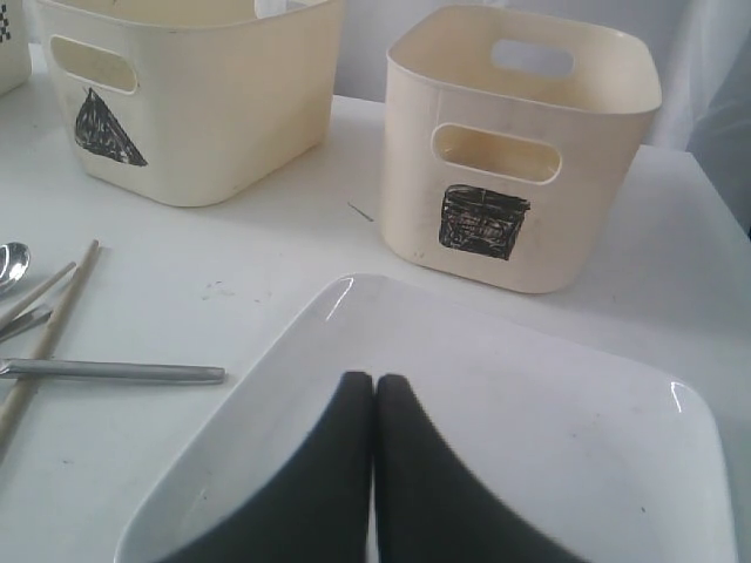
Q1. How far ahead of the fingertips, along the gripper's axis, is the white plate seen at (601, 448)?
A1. 157 millimeters from the fingertips.

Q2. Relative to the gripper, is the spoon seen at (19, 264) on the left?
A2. Yep

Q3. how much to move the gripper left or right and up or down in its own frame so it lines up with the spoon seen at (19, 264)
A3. It's 227 millimeters left and 65 millimeters down in the gripper's frame.

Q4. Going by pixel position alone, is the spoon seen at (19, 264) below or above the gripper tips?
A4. The spoon seen at (19, 264) appears above the gripper tips in the picture.

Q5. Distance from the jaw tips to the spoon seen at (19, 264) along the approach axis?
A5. 256 millimeters ahead.

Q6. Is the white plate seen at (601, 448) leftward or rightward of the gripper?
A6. Right, no doubt.

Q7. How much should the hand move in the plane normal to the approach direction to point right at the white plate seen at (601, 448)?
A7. You'd move 126 millimeters right and 136 millimeters down.

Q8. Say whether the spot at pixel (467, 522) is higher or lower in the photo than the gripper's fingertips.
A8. In the photo, the spot at pixel (467, 522) appears lower than the gripper's fingertips.

